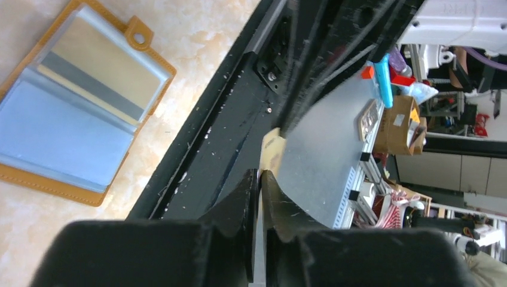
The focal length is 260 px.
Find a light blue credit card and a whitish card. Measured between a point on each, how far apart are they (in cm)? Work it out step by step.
Light blue credit card: at (57, 135), depth ≈ 20.6 cm
Whitish card: at (105, 63), depth ≈ 22.4 cm
Gap across the image ≈ 7.0 cm
Depth gap = 22.4 - 20.6 = 1.8 cm
Total distance = √(gap across the image² + depth gap²) = √(7.0² + 1.8²) = 7.2 cm
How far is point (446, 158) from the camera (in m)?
4.289
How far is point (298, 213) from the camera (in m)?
0.085
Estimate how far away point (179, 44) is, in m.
0.292
